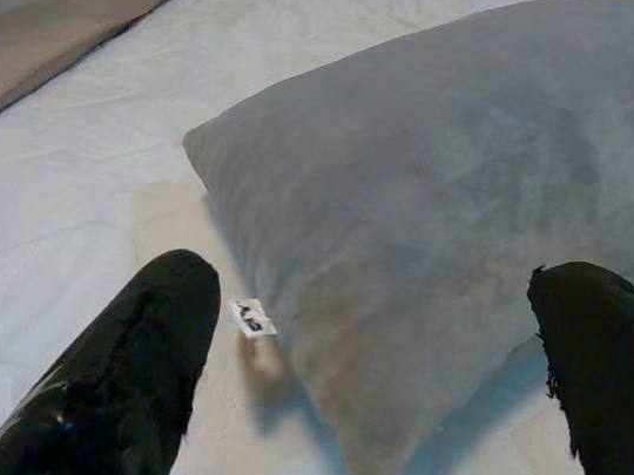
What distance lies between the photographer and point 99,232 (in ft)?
1.240

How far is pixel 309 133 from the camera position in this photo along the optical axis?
0.230 meters

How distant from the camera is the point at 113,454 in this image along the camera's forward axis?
63 mm

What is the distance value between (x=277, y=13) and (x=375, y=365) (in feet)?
2.206

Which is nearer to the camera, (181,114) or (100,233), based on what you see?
(100,233)

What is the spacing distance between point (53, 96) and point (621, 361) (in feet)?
2.009

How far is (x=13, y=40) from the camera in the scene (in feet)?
1.755

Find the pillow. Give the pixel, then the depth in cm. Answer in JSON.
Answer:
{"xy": [457, 194], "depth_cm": 18.3}

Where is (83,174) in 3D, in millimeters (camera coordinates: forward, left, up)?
(437, 207, 56)

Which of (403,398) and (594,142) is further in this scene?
(594,142)

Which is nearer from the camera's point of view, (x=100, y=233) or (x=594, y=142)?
(x=594, y=142)

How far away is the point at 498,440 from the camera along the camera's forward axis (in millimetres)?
250

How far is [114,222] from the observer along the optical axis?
1.269 ft

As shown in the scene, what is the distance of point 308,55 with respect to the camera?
607 millimetres

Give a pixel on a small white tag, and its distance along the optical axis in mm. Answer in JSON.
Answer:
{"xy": [250, 318], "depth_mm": 221}

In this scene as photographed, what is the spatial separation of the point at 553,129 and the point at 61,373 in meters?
0.198

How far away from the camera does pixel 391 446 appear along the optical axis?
163 millimetres

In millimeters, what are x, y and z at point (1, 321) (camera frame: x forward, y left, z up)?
(320, 203, -55)

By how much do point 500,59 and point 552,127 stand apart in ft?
0.142
